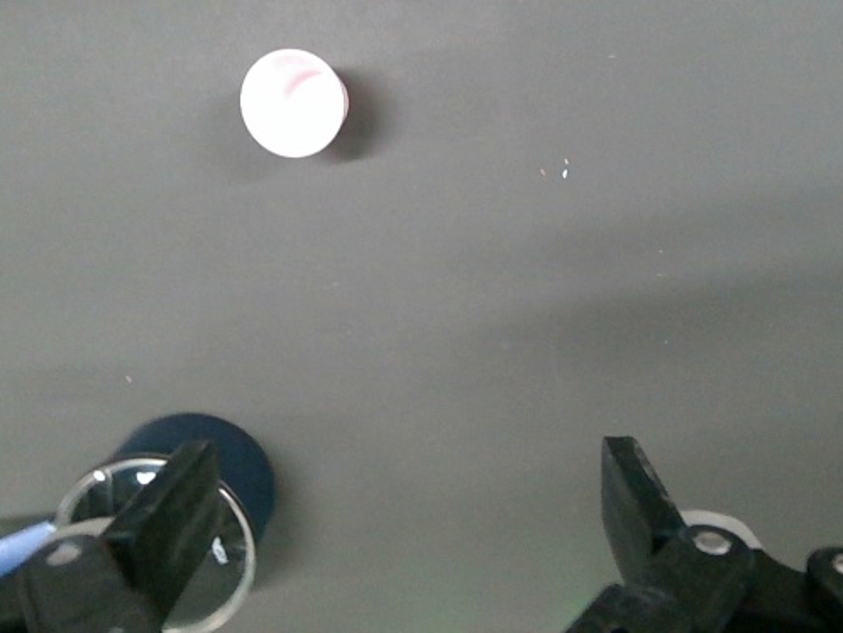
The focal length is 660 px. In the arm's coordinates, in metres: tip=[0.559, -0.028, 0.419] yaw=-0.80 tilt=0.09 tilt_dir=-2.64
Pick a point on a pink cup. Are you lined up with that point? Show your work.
Pink cup: pixel (295, 104)
Spot straight below the gripper: (454, 220)
Gap right in the picture ≈ -0.115 m
Gap up in the picture ≈ 0.102 m
Picture right, in the arm's axes = (cos(yaw), sin(yaw)) = (cos(-0.80), sin(-0.80)) = (0.697, -0.717)
Picture up, in the arm's axes = (-sin(yaw), cos(yaw)) = (0.717, 0.697)
Move = gap right × picture right + gap up × picture up = -0.115 × (0.697, -0.717) + 0.102 × (0.717, 0.697) = (-0.007, 0.154) m
New position = tip + move = (0.559, -0.028) + (-0.007, 0.154) = (0.552, 0.126) m
Length of the move = √((-0.007)² + 0.154²) = 0.154 m
Lined up (within 0.02 m)? 0.154 ≥ 0.02, so no
